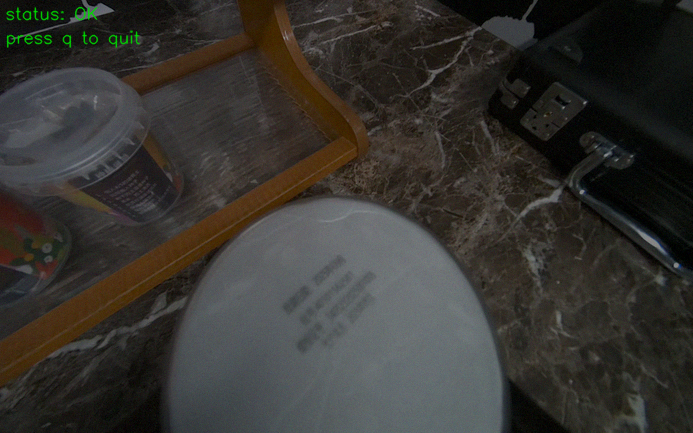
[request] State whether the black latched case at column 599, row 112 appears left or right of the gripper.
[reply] right
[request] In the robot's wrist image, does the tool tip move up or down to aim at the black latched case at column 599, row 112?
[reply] up
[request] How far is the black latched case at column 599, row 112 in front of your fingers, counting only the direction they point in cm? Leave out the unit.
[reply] 12.8
